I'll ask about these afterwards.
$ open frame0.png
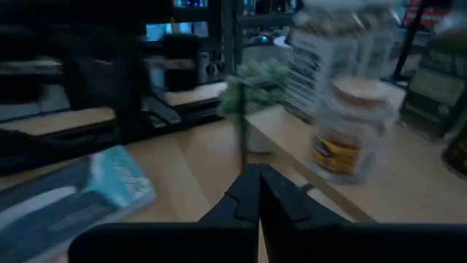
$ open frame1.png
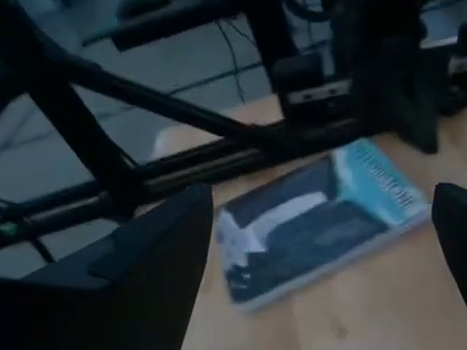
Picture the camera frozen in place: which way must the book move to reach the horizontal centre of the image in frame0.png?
right
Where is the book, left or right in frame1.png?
right
